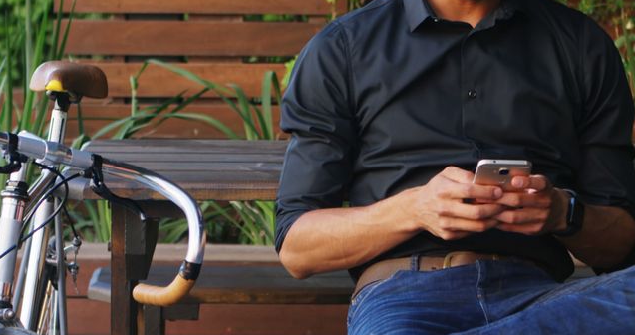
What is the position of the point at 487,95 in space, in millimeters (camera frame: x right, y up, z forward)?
(351, 149, 2623)

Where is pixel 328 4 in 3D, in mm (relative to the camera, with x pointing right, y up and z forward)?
(46, 684, 5349)

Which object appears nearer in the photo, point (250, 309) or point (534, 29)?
point (534, 29)

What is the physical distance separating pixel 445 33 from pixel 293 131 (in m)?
0.38

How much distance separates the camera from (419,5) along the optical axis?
8.75 ft

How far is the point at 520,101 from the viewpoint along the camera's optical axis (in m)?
2.61

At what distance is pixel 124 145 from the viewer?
3336 millimetres

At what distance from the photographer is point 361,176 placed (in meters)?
2.67

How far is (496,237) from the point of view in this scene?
2530 millimetres

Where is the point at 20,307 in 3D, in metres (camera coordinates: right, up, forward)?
(-0.64, -0.30, 2.72)

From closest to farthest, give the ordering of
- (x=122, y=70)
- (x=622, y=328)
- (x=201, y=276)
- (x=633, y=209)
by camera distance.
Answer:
1. (x=622, y=328)
2. (x=633, y=209)
3. (x=201, y=276)
4. (x=122, y=70)

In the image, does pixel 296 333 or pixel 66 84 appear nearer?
pixel 66 84

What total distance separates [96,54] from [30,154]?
10.8 ft

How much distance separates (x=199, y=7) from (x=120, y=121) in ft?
3.61

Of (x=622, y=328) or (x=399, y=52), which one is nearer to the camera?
(x=622, y=328)

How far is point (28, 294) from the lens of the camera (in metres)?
2.59

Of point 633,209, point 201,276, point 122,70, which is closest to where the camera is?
point 633,209

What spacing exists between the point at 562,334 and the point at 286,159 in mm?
723

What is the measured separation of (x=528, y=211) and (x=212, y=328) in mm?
1548

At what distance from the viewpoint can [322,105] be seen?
2619mm

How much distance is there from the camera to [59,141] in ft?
8.87

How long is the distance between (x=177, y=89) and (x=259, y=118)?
2.37 ft

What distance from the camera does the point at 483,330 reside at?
7.33ft
